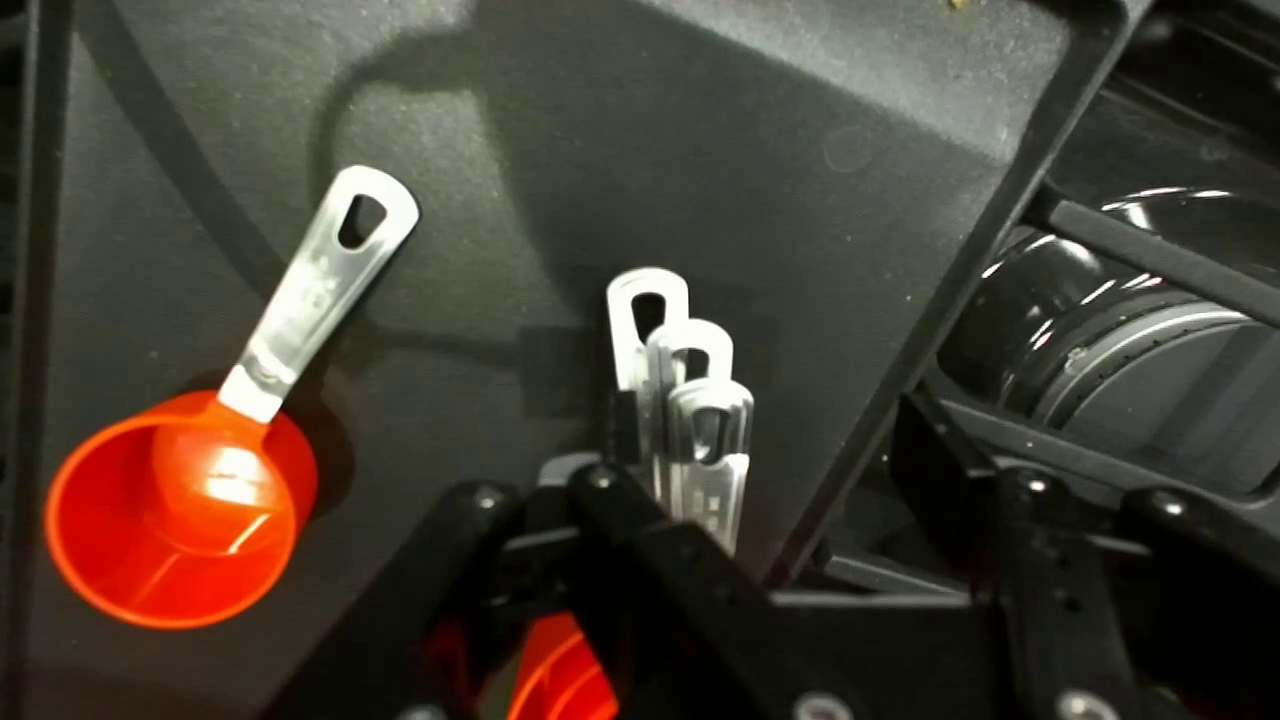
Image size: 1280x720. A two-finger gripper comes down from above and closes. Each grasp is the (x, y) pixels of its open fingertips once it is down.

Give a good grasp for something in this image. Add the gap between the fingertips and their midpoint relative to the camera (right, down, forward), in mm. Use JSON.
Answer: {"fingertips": [[75, 361], [381, 516]], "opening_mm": 83, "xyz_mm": [-106, 22, 192]}

